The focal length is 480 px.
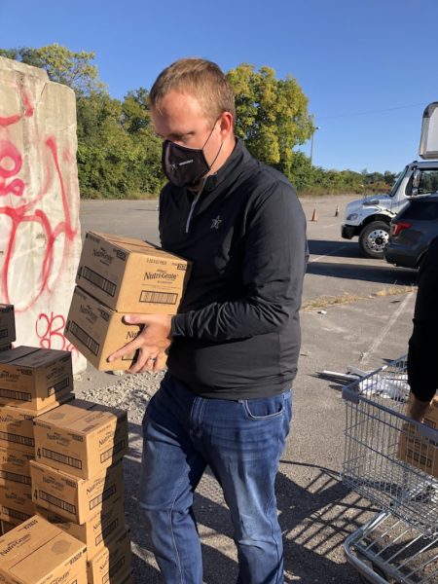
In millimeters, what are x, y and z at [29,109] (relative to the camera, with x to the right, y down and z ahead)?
(-1460, -1408, 3738)

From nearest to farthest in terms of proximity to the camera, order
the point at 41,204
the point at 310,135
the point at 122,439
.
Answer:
the point at 122,439
the point at 41,204
the point at 310,135

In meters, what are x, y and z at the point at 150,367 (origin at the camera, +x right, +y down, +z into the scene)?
(-0.26, 0.28, 1.82)

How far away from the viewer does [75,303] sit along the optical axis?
6.57ft

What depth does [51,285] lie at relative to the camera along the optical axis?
4.24m

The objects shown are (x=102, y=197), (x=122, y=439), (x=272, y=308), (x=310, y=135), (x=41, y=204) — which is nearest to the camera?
(x=272, y=308)

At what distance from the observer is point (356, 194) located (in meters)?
54.3

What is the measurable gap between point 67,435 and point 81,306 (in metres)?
0.59

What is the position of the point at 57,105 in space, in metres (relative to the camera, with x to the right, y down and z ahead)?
(-1.32, -1.53, 3.97)

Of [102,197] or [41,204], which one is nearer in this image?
[41,204]

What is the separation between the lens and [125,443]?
2299mm

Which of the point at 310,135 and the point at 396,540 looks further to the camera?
the point at 310,135

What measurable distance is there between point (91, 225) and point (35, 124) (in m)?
13.3

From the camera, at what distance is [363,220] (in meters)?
12.5

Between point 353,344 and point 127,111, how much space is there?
135ft

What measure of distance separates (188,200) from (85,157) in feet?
99.1

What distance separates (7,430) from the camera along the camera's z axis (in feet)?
7.85

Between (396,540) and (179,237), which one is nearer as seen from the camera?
(179,237)

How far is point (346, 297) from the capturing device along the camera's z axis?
8367mm

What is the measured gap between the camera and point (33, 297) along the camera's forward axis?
4.11 meters

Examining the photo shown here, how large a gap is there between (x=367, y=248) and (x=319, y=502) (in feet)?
34.5

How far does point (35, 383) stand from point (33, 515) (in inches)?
26.3

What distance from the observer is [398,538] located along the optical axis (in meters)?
2.63
